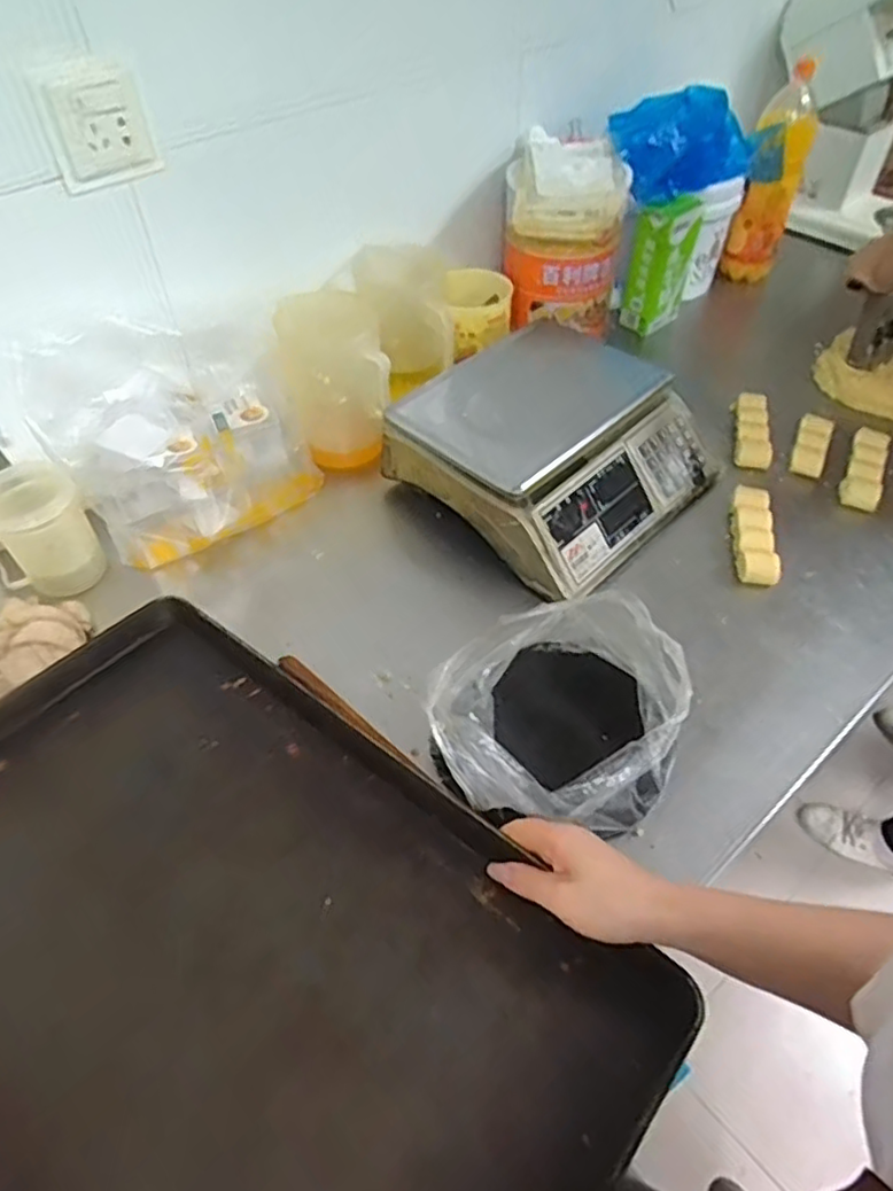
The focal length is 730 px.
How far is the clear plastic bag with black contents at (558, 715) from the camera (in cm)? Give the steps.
Endpoints: (425, 710), (690, 710)
Physical span ≈ 26.0 cm
Span in pixels = 690 - 425 = 265 px
Distance from the camera = focal length * physical span / span in pixels = 730 * 26.0 / 265 = 71.6 cm
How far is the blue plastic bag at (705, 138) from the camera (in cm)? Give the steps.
Endpoints: (621, 159), (779, 127)
Physical span ≈ 24.7 cm
Span in pixels = sqrt((779 - 621)^2 + (159 - 127)^2) = 161 px
Distance from the camera = focal length * physical span / span in pixels = 730 * 24.7 / 161 = 112.0 cm
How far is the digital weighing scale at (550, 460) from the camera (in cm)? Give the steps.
Endpoints: (482, 539), (669, 373)
Physical span ≈ 32.3 cm
Span in pixels = sqrt((669 - 482)^2 + (539 - 373)^2) = 250 px
Distance from the camera = focal length * physical span / span in pixels = 730 * 32.3 / 250 = 94.3 cm
